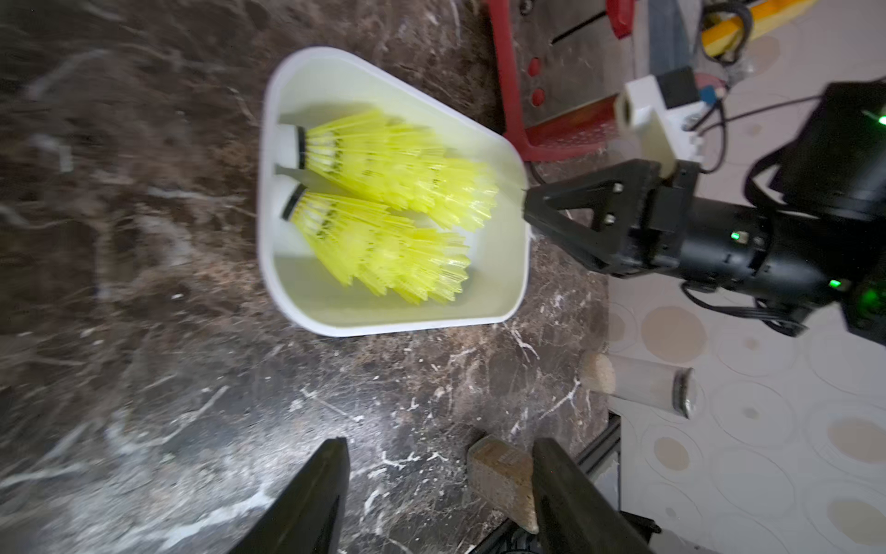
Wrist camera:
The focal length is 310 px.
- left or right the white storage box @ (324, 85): left
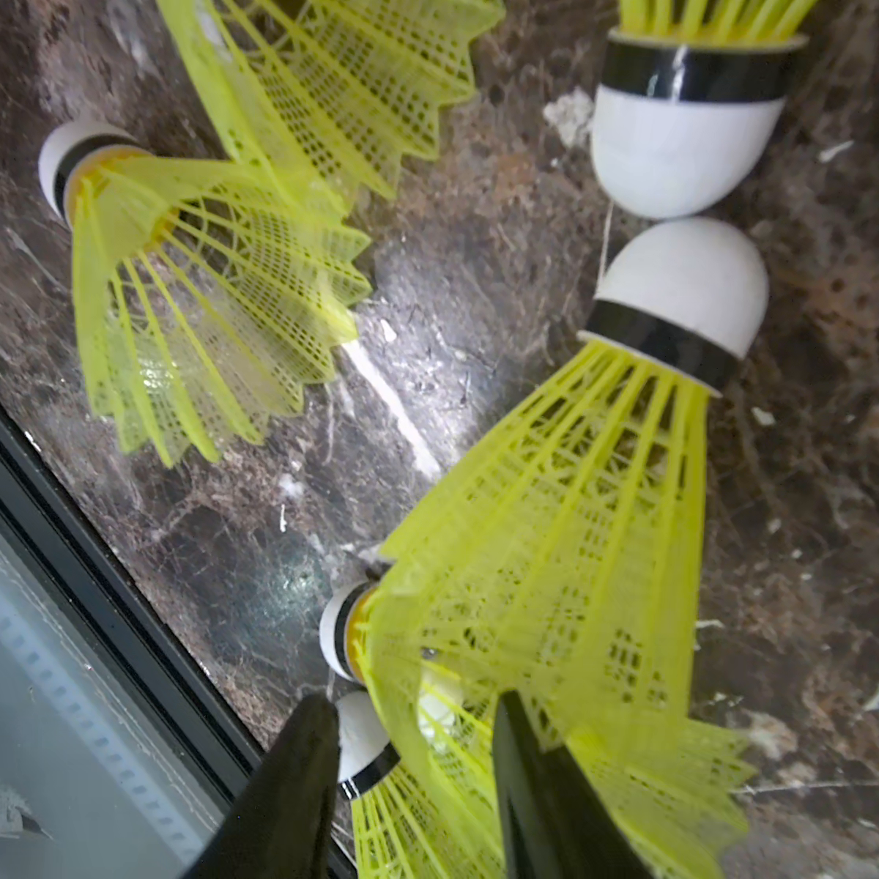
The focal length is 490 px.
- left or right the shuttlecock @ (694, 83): right
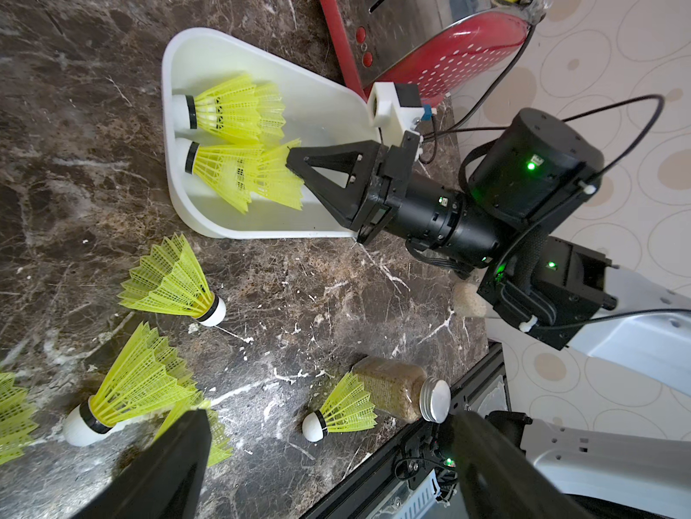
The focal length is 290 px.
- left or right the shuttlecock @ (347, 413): right
